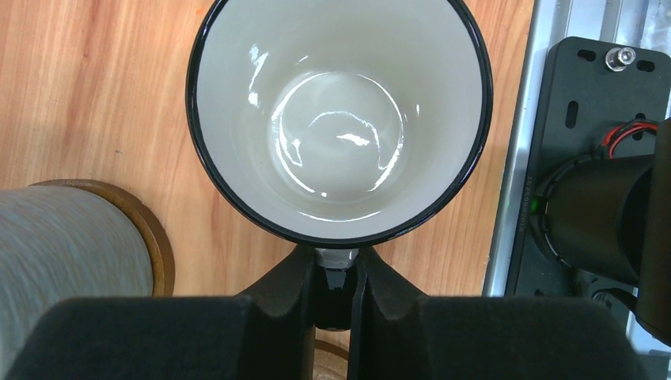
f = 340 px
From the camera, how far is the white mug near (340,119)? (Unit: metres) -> The white mug near (340,119) lies at roughly 0.129 metres from the camera.
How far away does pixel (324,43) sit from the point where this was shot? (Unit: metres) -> The z-distance from the camera to pixel (324,43) is 0.119 metres.
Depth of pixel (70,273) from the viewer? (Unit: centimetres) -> Looking through the camera, pixel (70,273) is about 13.5 centimetres away.
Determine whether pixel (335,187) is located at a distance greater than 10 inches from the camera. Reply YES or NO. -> NO
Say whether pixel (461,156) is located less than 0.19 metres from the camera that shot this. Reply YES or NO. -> YES
